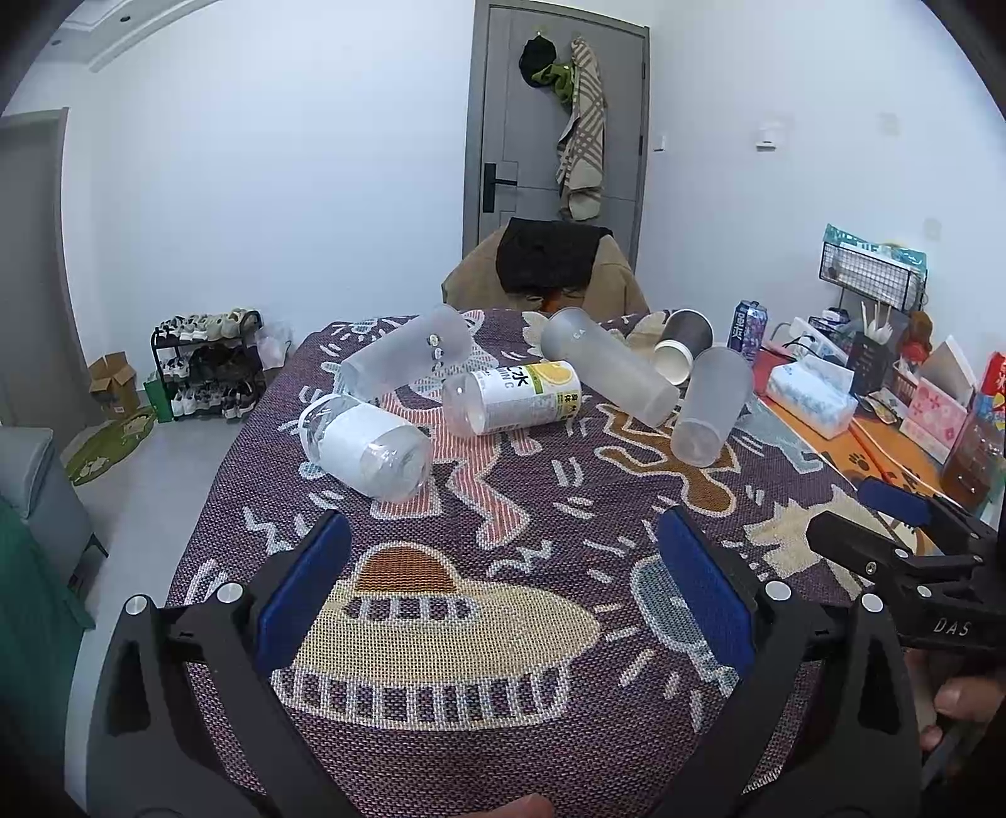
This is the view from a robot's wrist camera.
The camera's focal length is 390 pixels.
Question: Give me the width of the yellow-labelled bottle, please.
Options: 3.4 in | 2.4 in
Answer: 2.4 in

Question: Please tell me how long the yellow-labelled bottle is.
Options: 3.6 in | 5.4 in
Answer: 5.4 in

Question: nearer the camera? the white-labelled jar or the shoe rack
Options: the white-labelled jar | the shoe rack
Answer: the white-labelled jar

